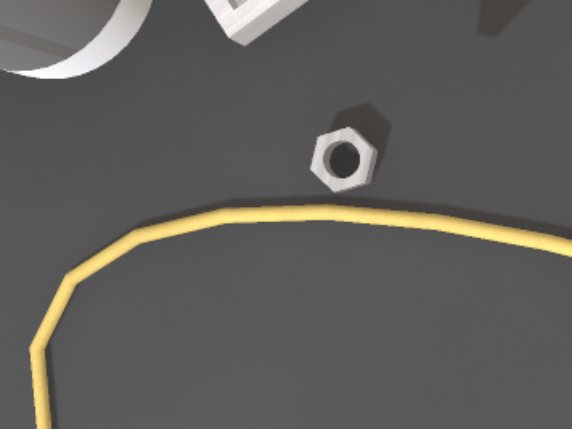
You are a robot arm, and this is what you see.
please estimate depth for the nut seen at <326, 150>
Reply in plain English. The depth of the nut seen at <326, 150> is 0.210 meters.
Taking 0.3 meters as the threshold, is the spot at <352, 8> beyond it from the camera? No
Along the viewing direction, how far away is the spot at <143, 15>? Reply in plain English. The distance between the lens and the spot at <143, 15> is 0.225 meters.
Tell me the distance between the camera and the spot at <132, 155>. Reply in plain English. The distance between the lens and the spot at <132, 155> is 0.228 meters.
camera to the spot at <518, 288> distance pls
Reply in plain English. Relative to the camera, the spot at <518, 288> sits at a depth of 0.205 meters.
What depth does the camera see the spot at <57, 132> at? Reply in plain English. The spot at <57, 132> is at a depth of 0.233 meters.
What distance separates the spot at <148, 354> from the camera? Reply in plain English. The spot at <148, 354> appears at a camera distance of 0.228 meters.
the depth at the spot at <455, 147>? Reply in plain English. The camera sees the spot at <455, 147> at a depth of 0.208 meters.
